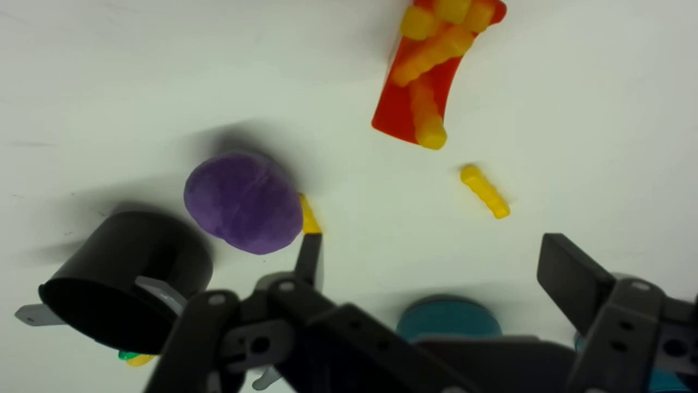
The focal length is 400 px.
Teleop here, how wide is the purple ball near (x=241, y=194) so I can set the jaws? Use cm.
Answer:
8.5cm wide.
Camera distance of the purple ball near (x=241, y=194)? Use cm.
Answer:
That's 26.6cm.
